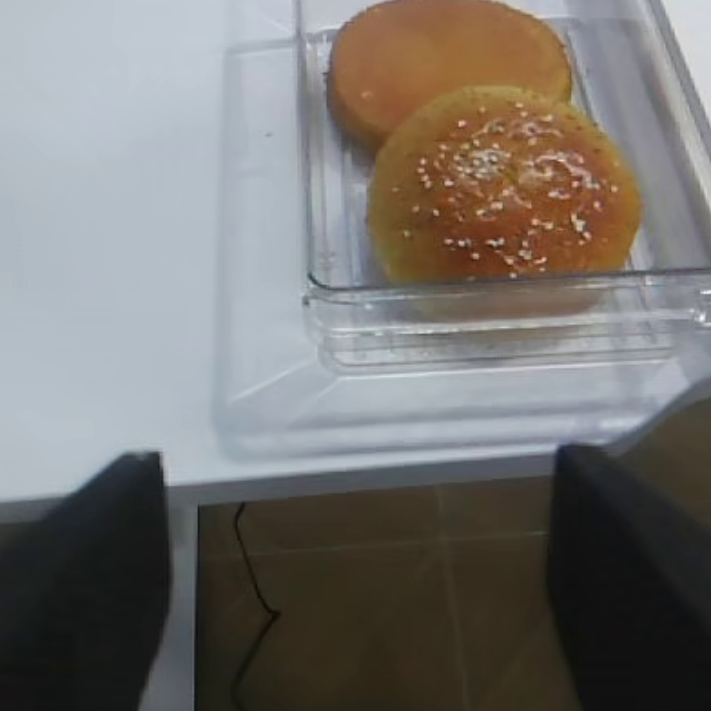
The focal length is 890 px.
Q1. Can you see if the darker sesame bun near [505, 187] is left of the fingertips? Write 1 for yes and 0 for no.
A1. 0

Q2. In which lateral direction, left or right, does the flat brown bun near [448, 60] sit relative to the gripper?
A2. right

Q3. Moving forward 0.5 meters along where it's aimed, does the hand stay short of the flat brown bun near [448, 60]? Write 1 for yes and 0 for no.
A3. 0

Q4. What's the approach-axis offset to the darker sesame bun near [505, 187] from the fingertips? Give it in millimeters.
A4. 169

